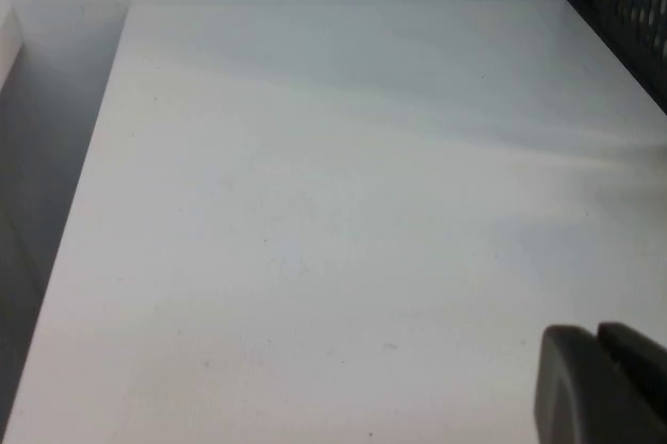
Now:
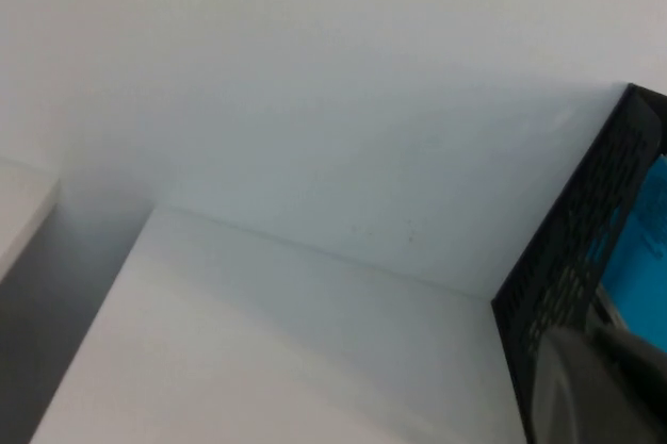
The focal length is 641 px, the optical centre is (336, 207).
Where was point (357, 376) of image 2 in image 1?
[428, 105]
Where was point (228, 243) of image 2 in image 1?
[229, 21]
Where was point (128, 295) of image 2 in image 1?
[125, 95]
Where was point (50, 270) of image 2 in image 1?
[52, 131]
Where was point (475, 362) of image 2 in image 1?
[568, 58]
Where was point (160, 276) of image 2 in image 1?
[157, 69]
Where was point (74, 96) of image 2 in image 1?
out of view
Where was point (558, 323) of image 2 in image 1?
out of view
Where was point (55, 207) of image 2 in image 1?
[22, 49]
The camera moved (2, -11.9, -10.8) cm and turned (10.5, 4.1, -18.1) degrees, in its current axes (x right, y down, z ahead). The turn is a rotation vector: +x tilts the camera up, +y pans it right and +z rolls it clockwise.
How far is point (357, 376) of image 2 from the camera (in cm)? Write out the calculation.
Same point in image 1: (428, 105)
Lens distortion: small
With the camera's turn undone = (428, 105) rotated by (-10.5, -4.1, 18.1) degrees = (390, 248)
Shift in y = 248 - 376 = -128 px
Pixels from centre = 248 - 207 = 41 px
Depth = (focal length * move down - pixels from centre * move ahead) / shift = (641 * (-11.9) - 41 * (-10.8)) / (-128) = (-7627.9 - (-442.8)) / (-128) = -7185.1 / (-128) = 56.1 cm
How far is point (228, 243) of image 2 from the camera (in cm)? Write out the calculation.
Same point in image 1: (229, 21)
Lens distortion: small
With the camera's turn undone = (229, 21) rotated by (-10.5, -4.1, 18.1) degrees = (231, 110)
Shift in y = 110 - 243 = -133 px
Pixels from centre = 110 - 207 = -97 px
Depth = (focal length * move down - pixels from centre * move ahead) / shift = (641 * (-11.9) - (-97) * (-10.8)) / (-133) = (-7627.9 - 1047.6) / (-133) = -8675.5 / (-133) = 65.2 cm
